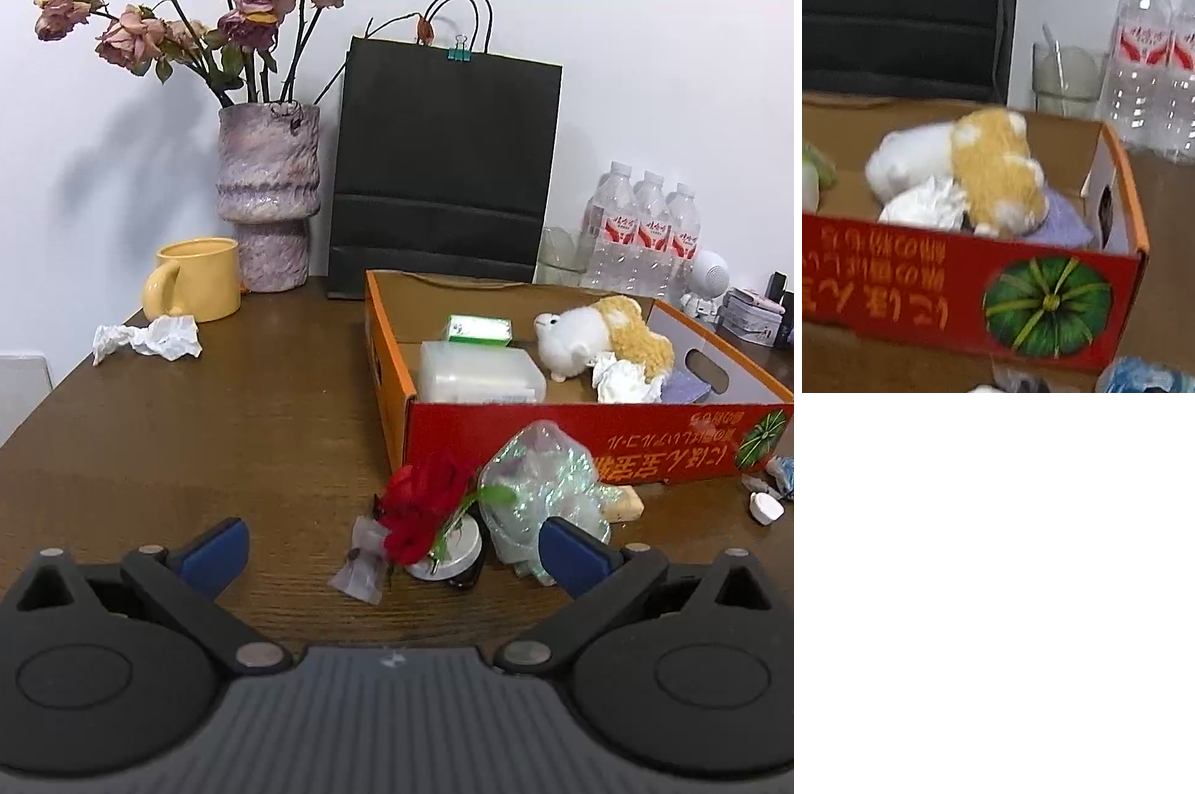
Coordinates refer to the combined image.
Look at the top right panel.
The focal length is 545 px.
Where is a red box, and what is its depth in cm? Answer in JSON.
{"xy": [895, 278], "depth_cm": 25.1}
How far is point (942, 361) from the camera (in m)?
0.265
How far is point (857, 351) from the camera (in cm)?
26.6
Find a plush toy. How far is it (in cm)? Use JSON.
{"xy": [966, 169], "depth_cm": 36.0}
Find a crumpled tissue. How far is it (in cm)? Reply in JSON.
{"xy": [925, 203], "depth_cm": 34.1}
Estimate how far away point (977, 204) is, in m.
0.347
